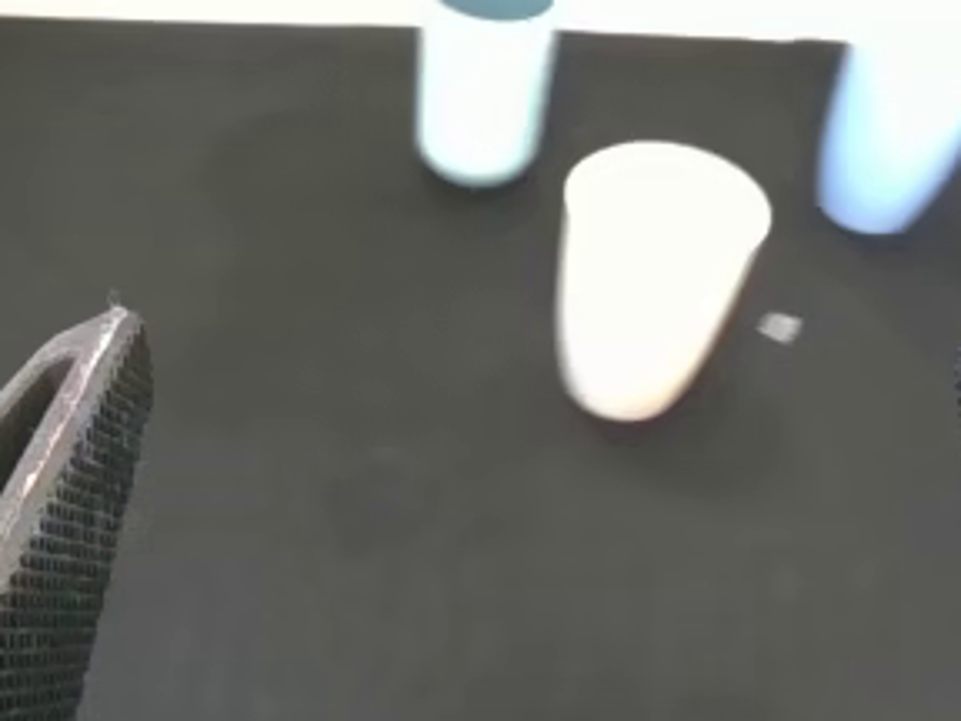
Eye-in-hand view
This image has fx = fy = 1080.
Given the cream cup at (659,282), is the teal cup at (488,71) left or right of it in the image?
left
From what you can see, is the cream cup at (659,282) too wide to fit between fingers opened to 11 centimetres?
no
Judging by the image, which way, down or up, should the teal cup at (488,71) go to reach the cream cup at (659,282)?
down
